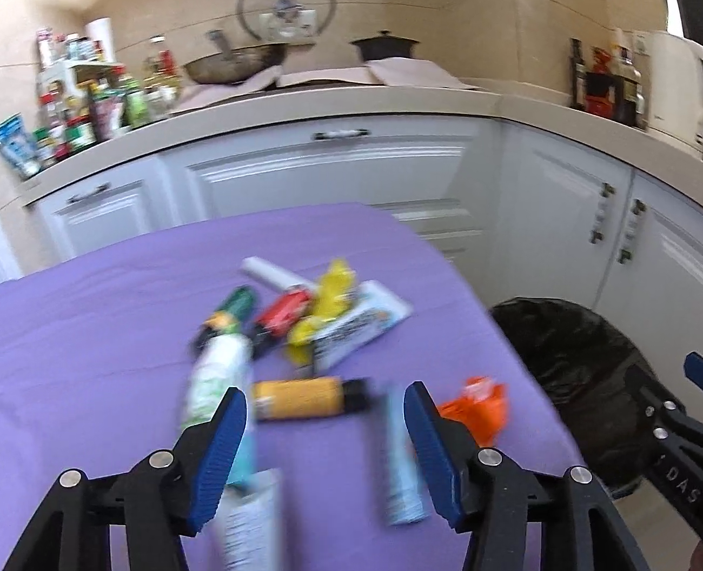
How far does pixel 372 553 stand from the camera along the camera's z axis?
118 millimetres

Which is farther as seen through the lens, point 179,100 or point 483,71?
point 483,71

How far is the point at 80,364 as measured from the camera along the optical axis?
22.3cm

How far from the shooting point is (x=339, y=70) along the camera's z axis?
65.4 cm

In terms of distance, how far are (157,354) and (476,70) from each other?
1.157 meters

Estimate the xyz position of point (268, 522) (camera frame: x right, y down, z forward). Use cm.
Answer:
(-3.6, 10.6, 11.8)

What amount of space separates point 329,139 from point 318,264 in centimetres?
41.3

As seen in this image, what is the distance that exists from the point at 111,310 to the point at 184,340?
127mm

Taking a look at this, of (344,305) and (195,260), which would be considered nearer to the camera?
(344,305)

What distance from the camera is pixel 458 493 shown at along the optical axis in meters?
0.063

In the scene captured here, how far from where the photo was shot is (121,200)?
0.601 m

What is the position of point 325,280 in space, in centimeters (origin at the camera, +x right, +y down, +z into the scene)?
(-2.0, -0.4, 25.7)

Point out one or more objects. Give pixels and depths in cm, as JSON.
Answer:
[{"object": "orange wrapper", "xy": [477, 407], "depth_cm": 14.7}, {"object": "yellow wrapper", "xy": [328, 299], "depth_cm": 25.0}, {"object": "bin", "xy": [585, 370], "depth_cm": 35.0}, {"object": "light blue wrapper", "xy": [398, 467], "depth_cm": 14.4}, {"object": "white wrapper", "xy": [247, 548], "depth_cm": 10.0}, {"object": "black cap", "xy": [354, 396], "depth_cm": 18.2}]

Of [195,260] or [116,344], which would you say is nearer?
[116,344]

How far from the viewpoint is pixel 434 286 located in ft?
0.961

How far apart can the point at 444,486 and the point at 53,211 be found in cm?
91.7

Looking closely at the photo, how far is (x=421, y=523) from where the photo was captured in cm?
13.0

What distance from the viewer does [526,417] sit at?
175mm
